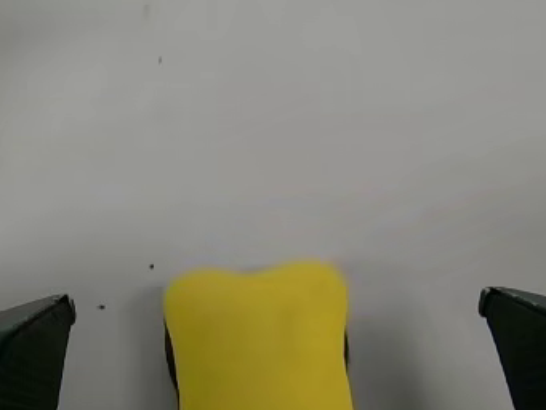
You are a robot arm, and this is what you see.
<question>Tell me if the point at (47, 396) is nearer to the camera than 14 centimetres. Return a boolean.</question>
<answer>true</answer>
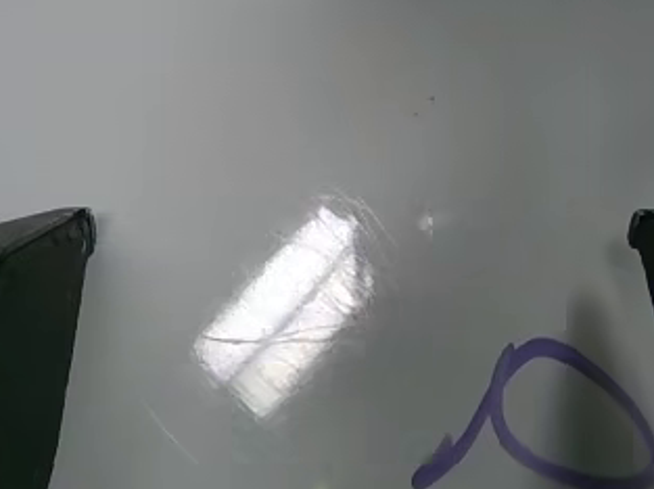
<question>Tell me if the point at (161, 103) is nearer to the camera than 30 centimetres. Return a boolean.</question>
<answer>true</answer>
